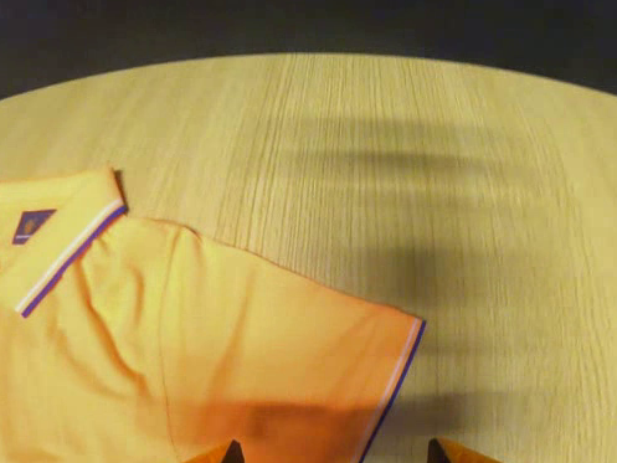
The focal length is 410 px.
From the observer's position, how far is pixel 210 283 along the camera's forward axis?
0.22 m

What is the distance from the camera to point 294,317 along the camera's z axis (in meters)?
0.20

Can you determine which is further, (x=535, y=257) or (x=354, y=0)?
(x=354, y=0)

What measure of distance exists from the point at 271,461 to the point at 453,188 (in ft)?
0.69

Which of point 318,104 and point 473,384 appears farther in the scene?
point 318,104

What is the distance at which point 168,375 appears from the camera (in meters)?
0.19

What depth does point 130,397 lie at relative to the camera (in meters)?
0.18

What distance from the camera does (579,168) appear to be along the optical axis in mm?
248

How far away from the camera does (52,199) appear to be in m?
0.26

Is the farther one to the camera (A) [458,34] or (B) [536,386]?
(A) [458,34]

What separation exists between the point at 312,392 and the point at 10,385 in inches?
7.80

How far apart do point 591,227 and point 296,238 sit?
0.20 meters

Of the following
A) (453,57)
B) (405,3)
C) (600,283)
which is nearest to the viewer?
(600,283)

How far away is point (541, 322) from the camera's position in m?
0.19

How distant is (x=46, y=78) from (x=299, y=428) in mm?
468

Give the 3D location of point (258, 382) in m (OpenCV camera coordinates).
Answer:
(-0.026, 0.085, 0.185)

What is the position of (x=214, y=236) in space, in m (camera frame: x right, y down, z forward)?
(-0.058, 0.003, 0.239)

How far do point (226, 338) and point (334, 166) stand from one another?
141 mm

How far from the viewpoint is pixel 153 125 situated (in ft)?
0.98

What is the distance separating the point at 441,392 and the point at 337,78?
27.6cm

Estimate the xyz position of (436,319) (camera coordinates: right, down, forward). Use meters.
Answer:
(0.068, 0.052, 0.198)

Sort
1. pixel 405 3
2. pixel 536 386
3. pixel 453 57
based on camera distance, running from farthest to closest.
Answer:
pixel 453 57, pixel 405 3, pixel 536 386

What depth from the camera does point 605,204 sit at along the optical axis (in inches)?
8.97
